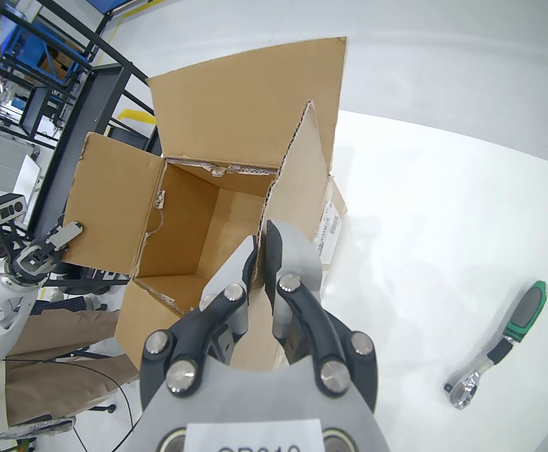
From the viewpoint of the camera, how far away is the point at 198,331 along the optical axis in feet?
0.23

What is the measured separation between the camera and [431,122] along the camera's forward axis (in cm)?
89.6

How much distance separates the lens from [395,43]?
1037 mm

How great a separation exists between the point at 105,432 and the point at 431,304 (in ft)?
6.73

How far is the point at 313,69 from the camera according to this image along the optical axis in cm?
17.7

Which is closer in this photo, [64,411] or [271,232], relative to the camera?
[271,232]

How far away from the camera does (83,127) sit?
0.74 metres

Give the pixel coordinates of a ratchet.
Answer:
(497,352)

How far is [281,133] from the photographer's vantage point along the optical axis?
198mm

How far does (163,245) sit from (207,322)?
32.5 centimetres

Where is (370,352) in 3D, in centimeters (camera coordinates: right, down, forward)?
(3.2, 4.0, 6.2)

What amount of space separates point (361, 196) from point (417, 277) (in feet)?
0.51

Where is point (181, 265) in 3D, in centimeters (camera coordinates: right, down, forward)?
(-16.1, 7.8, 38.8)

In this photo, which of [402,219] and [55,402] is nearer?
[402,219]

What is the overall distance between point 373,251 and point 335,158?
0.621ft

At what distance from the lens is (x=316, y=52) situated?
17.3 centimetres

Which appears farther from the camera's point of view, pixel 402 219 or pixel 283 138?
pixel 402 219

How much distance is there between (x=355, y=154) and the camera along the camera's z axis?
0.39 m
